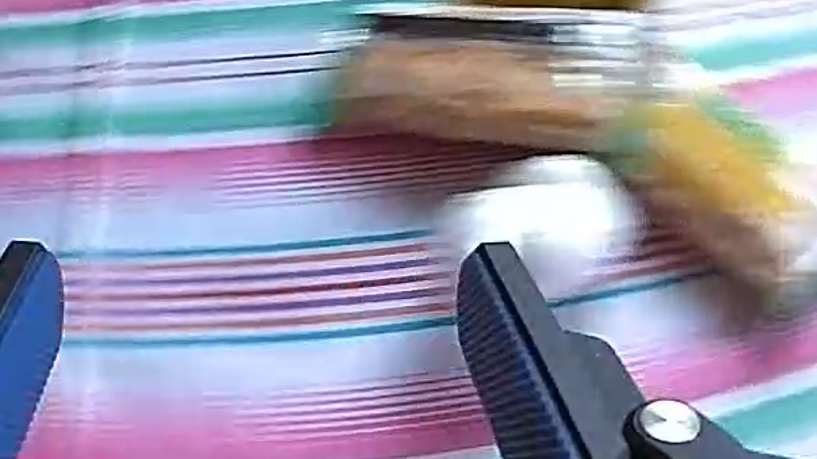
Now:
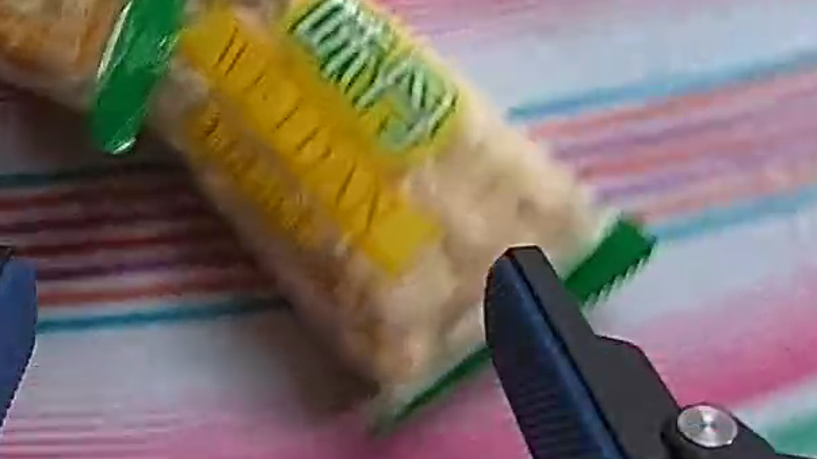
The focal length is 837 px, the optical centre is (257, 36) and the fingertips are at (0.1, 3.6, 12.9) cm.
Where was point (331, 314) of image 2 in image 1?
[746, 270]
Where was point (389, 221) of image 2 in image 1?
[772, 205]
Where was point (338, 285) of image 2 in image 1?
[752, 249]
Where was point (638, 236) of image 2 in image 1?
out of view
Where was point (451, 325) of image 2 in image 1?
[814, 257]
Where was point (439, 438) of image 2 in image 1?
[809, 342]
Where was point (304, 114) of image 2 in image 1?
[720, 154]
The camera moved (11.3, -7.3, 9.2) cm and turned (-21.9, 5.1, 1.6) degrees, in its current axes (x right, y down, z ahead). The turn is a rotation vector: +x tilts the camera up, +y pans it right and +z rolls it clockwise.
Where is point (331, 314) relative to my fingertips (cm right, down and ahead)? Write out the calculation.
Match in image 1: (746, 270)
Lens distortion: too large to triangulate
Depth ≈ 14.1 cm
Right of the camera ≈ 1.3 cm
Down from the camera ≈ 4.9 cm
Offset = (right, down, depth) - fingertips = (1.3, 4.9, 14.1) - (0.1, 3.6, 12.9) = (1.2, 1.3, 1.2) cm
Between the fingers? maybe
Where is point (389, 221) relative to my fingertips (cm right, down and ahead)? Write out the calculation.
Match in image 1: (772, 205)
Lens distortion: too large to triangulate
Depth ≈ 13.8 cm
Right of the camera = (x - centre x) * depth / focal length = (389 - 257) * 13.8 / 837 = 2.2 cm
Down from the camera = (y - centre y) * depth / focal length = (221 - 36) * 13.8 / 837 = 3.1 cm
Offset = (right, down, depth) - fingertips = (2.2, 3.1, 13.8) - (0.1, 3.6, 12.9) = (2.1, -0.5, 0.9) cm
Between the fingers? maybe
